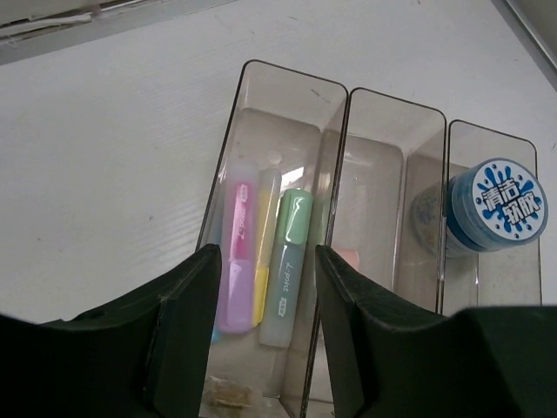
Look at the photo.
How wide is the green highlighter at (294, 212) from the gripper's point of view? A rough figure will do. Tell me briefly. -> 23 millimeters
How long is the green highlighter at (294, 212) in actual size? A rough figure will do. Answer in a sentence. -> It's about 114 millimeters long.
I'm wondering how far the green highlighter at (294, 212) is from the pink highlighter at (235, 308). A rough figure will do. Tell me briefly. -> Best guess: 80 millimeters.
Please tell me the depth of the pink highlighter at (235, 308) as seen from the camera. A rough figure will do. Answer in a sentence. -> That's 221 millimeters.
